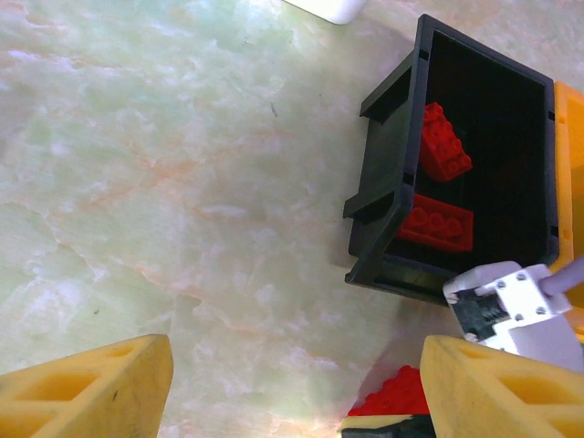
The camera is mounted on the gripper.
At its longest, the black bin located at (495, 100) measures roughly 18.4 centimeters.
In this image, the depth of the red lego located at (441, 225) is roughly 26.9 centimeters.
